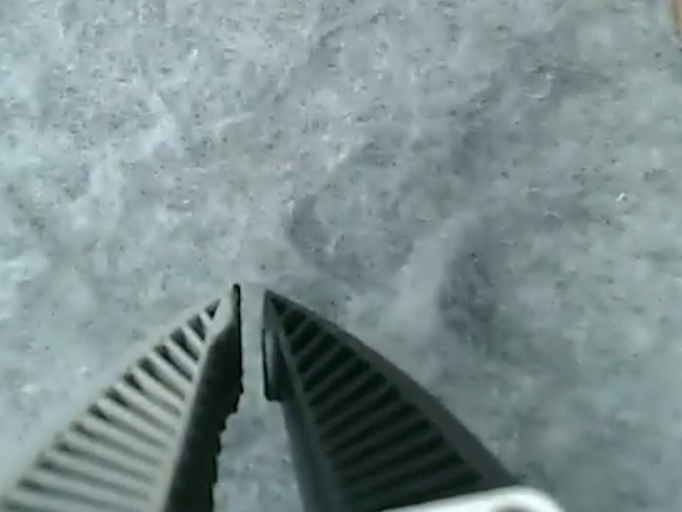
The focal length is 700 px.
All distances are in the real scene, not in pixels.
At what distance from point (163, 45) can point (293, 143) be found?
0.144 ft

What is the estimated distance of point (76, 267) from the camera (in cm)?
15.7

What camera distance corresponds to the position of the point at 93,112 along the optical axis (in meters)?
0.17

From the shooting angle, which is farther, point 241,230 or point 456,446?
point 241,230

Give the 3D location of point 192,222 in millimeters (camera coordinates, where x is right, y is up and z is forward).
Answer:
(-34, 8, 159)

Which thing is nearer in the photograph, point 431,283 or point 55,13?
point 431,283

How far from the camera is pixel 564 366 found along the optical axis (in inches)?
5.88

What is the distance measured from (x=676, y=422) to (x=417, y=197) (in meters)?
0.07

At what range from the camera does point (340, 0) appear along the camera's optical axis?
0.580 feet

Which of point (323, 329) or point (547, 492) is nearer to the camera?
point (323, 329)

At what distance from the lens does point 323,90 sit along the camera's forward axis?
169mm

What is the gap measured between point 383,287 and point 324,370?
0.05 m

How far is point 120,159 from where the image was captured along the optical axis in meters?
0.16

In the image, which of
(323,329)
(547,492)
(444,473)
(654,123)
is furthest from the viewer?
(654,123)

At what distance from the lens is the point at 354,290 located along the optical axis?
15.4 centimetres

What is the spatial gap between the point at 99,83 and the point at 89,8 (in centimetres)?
2.3

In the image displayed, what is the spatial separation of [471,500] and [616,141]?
0.372 feet

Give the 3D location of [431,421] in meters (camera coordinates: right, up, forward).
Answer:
(0.012, -0.022, 0.095)

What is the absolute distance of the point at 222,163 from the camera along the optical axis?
163 mm

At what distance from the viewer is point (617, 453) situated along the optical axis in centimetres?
14.4

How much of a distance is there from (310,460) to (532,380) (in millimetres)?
70

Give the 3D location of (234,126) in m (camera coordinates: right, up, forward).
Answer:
(-0.026, 0.031, 0.166)

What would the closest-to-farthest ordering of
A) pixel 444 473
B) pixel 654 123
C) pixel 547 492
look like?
1. pixel 444 473
2. pixel 547 492
3. pixel 654 123
